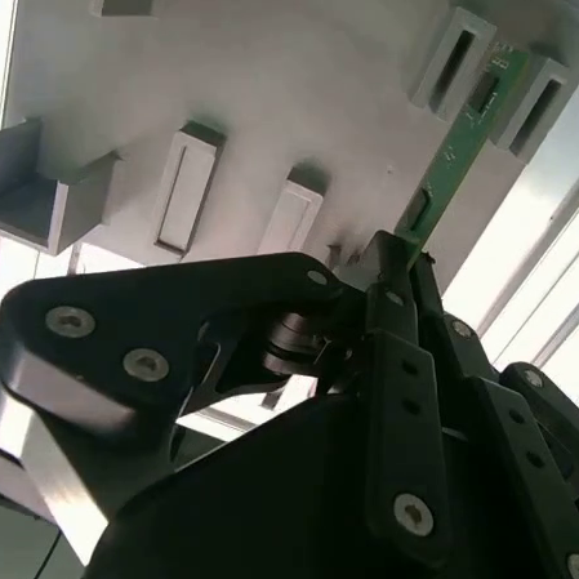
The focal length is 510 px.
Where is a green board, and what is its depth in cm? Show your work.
Pixel: (470, 132)
Endpoints: (408, 240), (516, 49)
Size in the image = √((516 - 408)² + (240 - 49)²) = 219 px
Real size ≈ 6.4 cm
Distance from the camera = focal length · real size / size in the image = 510 · 6.4 / 219 = 14.9 cm
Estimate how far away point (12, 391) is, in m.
0.071
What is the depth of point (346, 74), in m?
0.199
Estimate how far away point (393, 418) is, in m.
0.080
